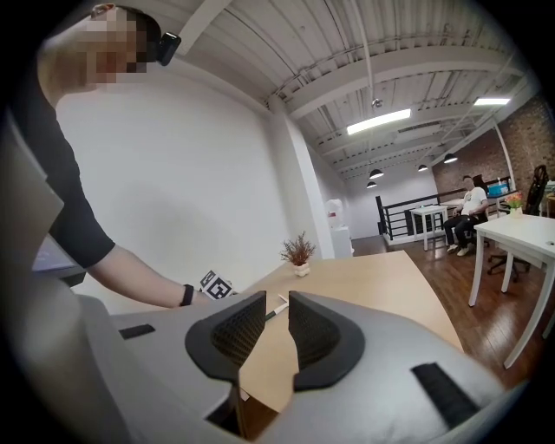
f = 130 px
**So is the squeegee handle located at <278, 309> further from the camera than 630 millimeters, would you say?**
no

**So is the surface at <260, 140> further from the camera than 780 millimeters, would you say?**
yes

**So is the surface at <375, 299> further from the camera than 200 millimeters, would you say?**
yes

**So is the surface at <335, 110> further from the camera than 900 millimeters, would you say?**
yes

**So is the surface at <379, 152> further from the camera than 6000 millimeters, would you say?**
no

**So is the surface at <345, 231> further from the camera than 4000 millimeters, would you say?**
no

